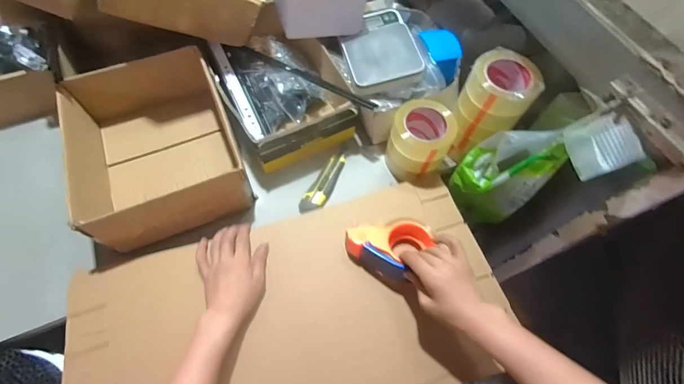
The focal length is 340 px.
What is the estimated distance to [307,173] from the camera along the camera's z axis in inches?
27.13

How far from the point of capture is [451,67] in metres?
0.709

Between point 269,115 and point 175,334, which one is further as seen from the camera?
point 269,115

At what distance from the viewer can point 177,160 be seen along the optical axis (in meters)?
0.657

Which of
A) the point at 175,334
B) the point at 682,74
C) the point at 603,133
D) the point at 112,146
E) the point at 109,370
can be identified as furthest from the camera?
the point at 112,146

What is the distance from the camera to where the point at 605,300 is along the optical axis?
0.746 m

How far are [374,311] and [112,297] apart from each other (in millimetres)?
426

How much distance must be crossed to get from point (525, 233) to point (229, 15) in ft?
2.734

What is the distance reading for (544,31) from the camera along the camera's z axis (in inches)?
20.70

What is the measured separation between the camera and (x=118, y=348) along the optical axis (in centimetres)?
52.7

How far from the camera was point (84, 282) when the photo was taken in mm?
549

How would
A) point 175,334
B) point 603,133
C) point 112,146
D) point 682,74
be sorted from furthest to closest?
point 112,146, point 175,334, point 603,133, point 682,74

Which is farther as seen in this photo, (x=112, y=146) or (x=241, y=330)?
(x=112, y=146)

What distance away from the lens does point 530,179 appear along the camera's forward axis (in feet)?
2.009

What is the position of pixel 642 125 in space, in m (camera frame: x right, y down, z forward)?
(0.381, -0.085, 0.436)

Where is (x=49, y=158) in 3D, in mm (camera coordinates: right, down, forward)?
(-553, -63, 649)

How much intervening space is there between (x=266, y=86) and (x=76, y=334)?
520 mm

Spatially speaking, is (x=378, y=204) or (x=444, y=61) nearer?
(x=378, y=204)

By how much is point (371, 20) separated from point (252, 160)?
1.312ft

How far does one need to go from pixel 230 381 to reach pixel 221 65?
1.891ft

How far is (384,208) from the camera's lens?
63.1 cm

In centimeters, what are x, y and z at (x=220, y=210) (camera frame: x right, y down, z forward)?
(-21.2, 3.2, 60.0)

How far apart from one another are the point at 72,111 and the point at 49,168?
0.120 meters
